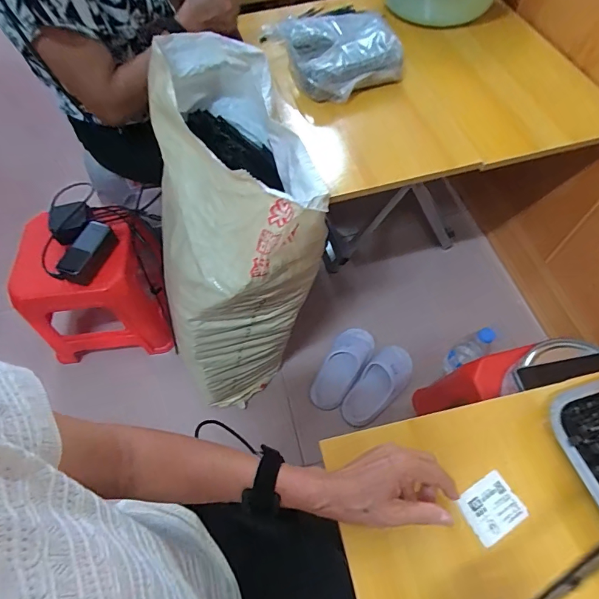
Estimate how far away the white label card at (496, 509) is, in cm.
40.5
